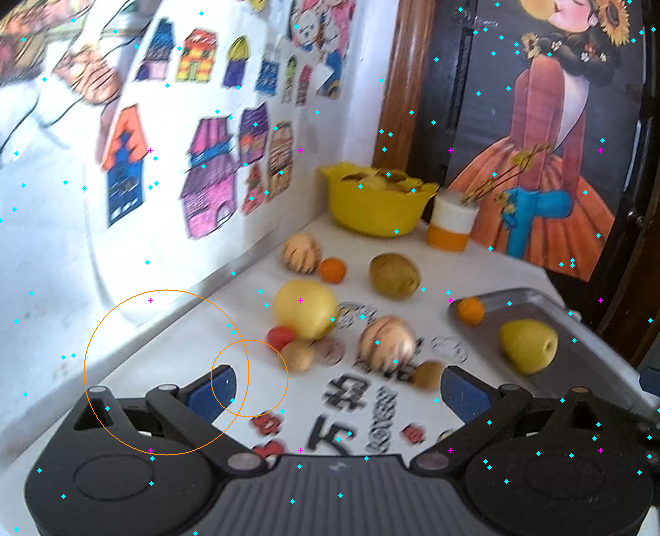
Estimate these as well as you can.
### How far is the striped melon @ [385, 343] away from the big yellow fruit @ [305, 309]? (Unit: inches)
2.9 inches

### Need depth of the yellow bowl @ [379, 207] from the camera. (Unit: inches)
19.9 inches

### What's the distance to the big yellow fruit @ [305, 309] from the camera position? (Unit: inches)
10.8 inches

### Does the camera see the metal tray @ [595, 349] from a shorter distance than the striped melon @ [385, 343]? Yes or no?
no

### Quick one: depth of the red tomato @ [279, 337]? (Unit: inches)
10.4 inches

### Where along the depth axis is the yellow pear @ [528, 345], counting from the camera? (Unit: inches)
10.4 inches

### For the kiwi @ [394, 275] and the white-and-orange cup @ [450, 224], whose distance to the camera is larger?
the white-and-orange cup

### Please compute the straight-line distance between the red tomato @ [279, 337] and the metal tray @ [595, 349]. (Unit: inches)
16.0 inches

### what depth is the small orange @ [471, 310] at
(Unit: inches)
13.5 inches

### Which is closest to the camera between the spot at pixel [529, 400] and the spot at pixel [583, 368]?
the spot at pixel [529, 400]

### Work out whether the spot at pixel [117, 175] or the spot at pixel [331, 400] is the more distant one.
the spot at pixel [331, 400]

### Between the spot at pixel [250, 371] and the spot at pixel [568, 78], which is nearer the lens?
the spot at pixel [250, 371]

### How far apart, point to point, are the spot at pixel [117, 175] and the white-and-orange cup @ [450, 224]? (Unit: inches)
19.7 inches

